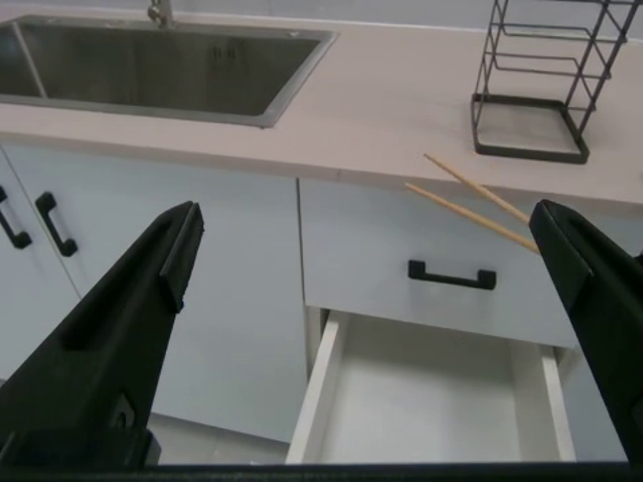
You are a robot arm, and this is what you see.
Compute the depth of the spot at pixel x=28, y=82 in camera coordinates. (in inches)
It's about 38.0 inches away.
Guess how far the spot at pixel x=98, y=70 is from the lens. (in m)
0.947 metres from the camera.
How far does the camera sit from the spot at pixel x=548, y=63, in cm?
Roughly 74.5 centimetres.
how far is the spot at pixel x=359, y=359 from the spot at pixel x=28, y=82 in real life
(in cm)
About 90.1 centimetres, straight-line.
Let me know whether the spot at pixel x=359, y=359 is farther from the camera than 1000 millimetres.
nope
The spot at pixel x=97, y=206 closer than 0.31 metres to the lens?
nope
